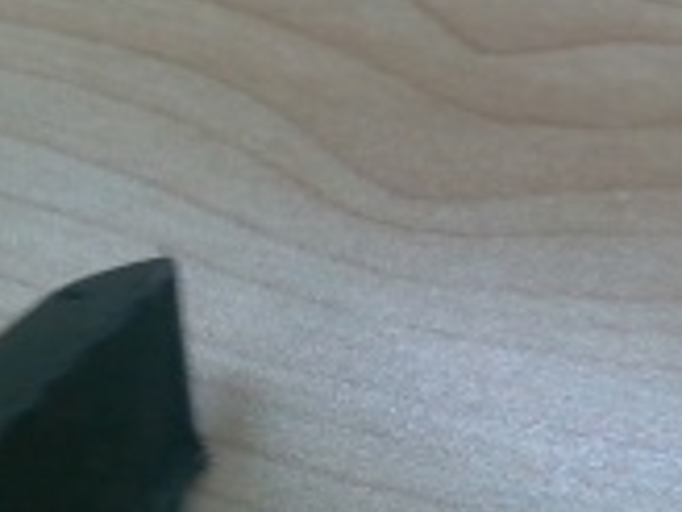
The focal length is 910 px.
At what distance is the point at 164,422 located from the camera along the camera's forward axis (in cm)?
8.4

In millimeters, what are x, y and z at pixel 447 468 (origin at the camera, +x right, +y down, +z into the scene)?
(12, 23, 99)

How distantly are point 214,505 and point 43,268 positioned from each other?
0.038 meters

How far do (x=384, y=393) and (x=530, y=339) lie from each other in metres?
0.018

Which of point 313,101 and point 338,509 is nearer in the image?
point 338,509

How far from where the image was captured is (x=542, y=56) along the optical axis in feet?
0.400

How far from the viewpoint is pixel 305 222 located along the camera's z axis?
0.116 metres

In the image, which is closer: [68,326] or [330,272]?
[68,326]

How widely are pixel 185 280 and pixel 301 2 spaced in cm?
4.5

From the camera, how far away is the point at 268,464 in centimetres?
10.3

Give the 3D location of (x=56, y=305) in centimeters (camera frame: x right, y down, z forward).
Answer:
(-2.3, 0.4, 8.1)

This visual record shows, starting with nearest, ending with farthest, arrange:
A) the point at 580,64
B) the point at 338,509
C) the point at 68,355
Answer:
the point at 68,355 → the point at 338,509 → the point at 580,64

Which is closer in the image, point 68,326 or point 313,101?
point 68,326

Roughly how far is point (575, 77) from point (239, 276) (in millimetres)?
52

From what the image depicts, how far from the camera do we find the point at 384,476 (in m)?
0.100

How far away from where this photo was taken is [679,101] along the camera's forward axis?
0.378ft

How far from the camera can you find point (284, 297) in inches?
4.39

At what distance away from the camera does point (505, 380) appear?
102 mm

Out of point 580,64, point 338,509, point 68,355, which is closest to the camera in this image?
point 68,355

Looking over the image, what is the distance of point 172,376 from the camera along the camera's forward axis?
0.280 ft

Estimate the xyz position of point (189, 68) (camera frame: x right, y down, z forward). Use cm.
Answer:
(-2.0, -2.6, 13.0)
